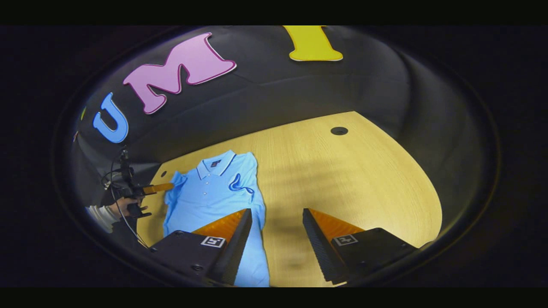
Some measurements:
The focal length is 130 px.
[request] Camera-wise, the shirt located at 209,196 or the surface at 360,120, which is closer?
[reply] shirt located at 209,196
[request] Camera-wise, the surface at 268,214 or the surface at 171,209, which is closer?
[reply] surface at 268,214
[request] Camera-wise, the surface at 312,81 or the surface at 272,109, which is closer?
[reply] surface at 312,81
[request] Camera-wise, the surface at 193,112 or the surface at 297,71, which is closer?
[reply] surface at 297,71
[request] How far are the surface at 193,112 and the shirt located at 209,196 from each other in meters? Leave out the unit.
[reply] 0.347
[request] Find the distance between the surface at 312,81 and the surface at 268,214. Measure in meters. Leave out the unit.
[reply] 0.475
